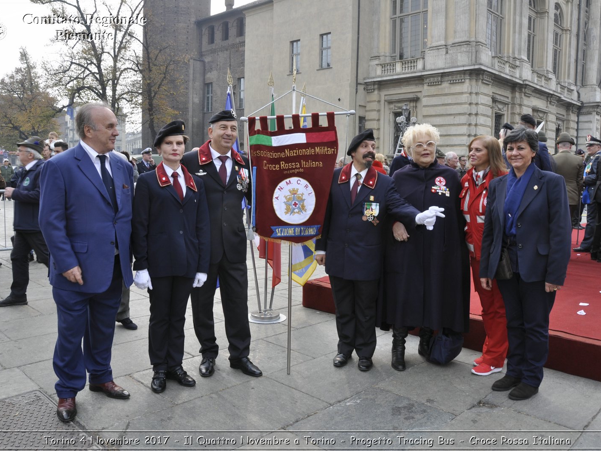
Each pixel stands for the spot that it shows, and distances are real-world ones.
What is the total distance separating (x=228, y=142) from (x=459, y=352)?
109 inches

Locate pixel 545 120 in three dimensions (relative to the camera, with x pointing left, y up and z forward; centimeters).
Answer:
(-1409, 603, 2942)

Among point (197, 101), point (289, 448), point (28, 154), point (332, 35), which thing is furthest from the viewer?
point (197, 101)

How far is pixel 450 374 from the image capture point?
430cm

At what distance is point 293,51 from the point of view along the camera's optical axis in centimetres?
2945

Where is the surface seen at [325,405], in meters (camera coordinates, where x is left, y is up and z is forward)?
(-0.18, -1.29, 3.69)

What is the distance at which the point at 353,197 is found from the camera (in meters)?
4.47

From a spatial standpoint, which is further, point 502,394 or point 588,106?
point 588,106

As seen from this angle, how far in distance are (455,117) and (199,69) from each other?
23.8 meters

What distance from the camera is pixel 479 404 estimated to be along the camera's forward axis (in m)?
3.71

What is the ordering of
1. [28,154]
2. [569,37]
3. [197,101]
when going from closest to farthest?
[28,154] → [569,37] → [197,101]

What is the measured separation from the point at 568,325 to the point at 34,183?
6303 mm

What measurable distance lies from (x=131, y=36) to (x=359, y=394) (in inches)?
1149

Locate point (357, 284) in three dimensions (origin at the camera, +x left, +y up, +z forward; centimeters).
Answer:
(-50, -52, 448)

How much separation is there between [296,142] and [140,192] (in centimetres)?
129

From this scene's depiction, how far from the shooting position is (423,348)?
470 centimetres

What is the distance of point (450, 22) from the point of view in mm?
23730

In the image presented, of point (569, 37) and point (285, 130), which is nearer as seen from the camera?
point (285, 130)

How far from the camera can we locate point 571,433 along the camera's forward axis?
3.25 metres

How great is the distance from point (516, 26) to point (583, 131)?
37.6 feet

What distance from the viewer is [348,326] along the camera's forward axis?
457 centimetres

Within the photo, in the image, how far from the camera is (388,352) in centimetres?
488

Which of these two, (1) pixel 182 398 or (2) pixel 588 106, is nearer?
(1) pixel 182 398
